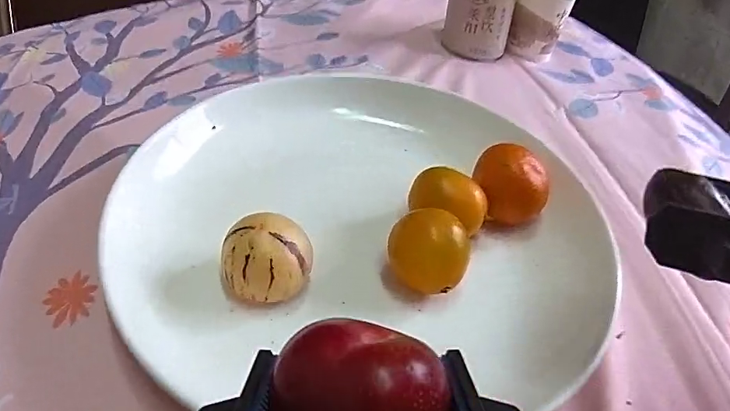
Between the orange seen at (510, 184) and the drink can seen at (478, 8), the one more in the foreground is the orange.
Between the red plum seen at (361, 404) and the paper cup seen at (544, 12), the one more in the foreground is the red plum.
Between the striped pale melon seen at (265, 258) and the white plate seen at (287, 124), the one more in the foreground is the striped pale melon.
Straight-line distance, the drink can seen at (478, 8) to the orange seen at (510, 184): 24.6 centimetres.
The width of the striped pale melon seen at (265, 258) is 4.0 centimetres.
